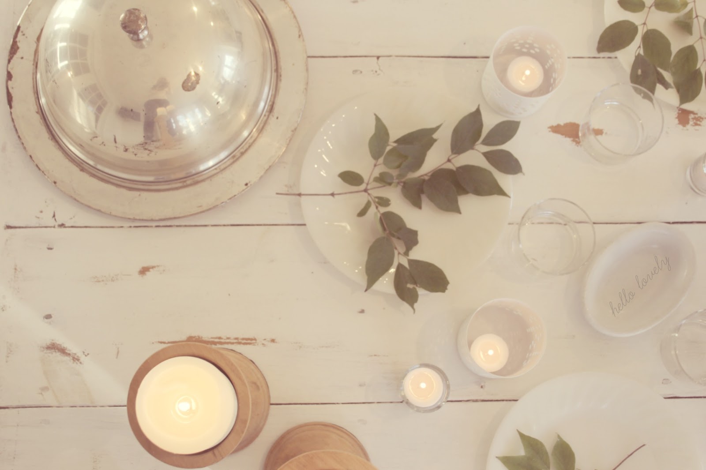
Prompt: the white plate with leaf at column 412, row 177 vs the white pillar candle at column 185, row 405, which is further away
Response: white plate with leaf

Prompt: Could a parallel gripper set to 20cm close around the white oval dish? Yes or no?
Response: yes

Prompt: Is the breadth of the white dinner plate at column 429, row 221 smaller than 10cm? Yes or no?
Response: no

